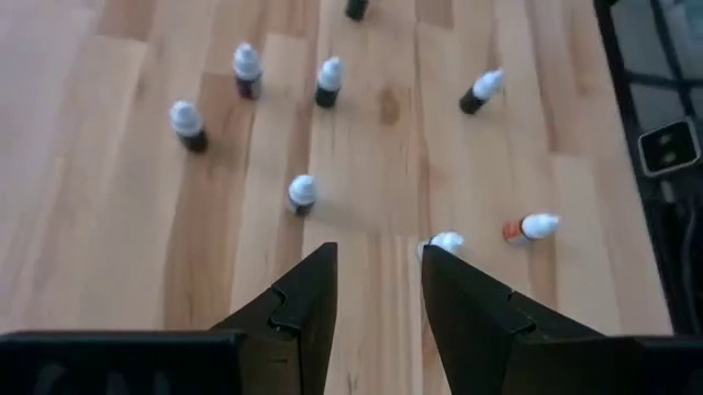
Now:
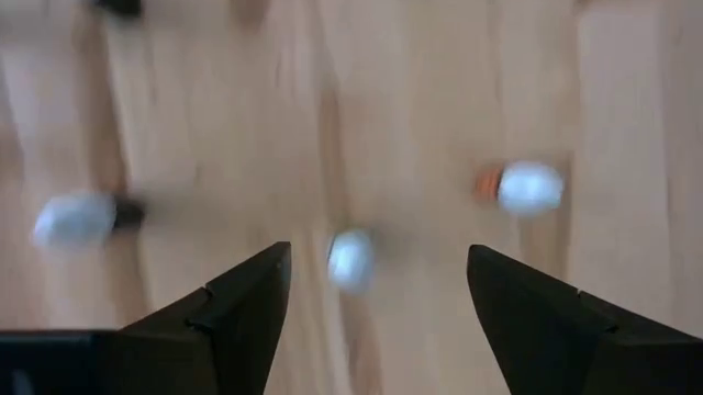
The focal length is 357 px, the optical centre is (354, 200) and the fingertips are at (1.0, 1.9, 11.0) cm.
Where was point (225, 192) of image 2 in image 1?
[360, 205]
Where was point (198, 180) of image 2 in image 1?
[346, 196]
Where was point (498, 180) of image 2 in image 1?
[514, 227]
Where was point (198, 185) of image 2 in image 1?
[345, 199]
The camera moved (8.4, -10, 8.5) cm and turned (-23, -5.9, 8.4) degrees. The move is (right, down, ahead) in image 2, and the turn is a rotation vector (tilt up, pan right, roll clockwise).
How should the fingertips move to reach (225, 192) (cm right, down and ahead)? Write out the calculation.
Match in image 1: (360, 205)
Lens distortion: small
Corrected for the turn = (360, 205) rotated by (23, 5.9, -8.4) degrees = (389, 50)
Parallax in x = 389 − 225 = 164 px
Pixels from centre = 389 − 354 = 35 px
Depth = (focal length × move right − pixels from centre × move ahead) ÷ parallax = (357 × 8.4 − 35 × 8.5) ÷ 164 = (2998.8 − 297.5) ÷ 164 = 2701.3 ÷ 164 = 16.5 cm
Right of the camera = (x − centre x) × depth ÷ focal length = (225 − 354) × 16.5 ÷ 357 = -6.0 cm
Down from the camera = (y − centre y) × depth ÷ focal length = (192 − 200) × 16.5 ÷ 357 = -0.4 cm
From the fingertips = (right, down, depth) − fingertips = (-6.0, -0.4, 16.5) − (1.0, 1.9, 11.0) = (-7.0, -2.3, 5.5) cm
Between the fingers? no
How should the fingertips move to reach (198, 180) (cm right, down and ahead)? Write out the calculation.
Match in image 1: (346, 196)
Lens distortion: small
Corrected for the turn = (346, 196) rotated by (23, 5.9, -8.4) degrees = (372, 42)
Parallax in x = 372 − 198 = 174 px
Pixels from centre = 372 − 354 = 18 px
Depth = (focal length × move right − pixels from centre × move ahead) ÷ parallax = (357 × 8.4 − 18 × 8.5) ÷ 174 = (2998.8 − 153) ÷ 174 = 2845.8 ÷ 174 = 16.4 cm
Right of the camera = (x − centre x) × depth ÷ focal length = (198 − 354) × 16.4 ÷ 357 = -7.2 cm
Down from the camera = (y − centre y) × depth ÷ focal length = (180 − 200) × 16.4 ÷ 357 = -0.9 cm
From the fingertips = (right, down, depth) − fingertips = (-7.2, -0.9, 16.4) − (1.0, 1.9, 11.0) = (-8.2, -2.8, 5.4) cm
Between the fingers? no
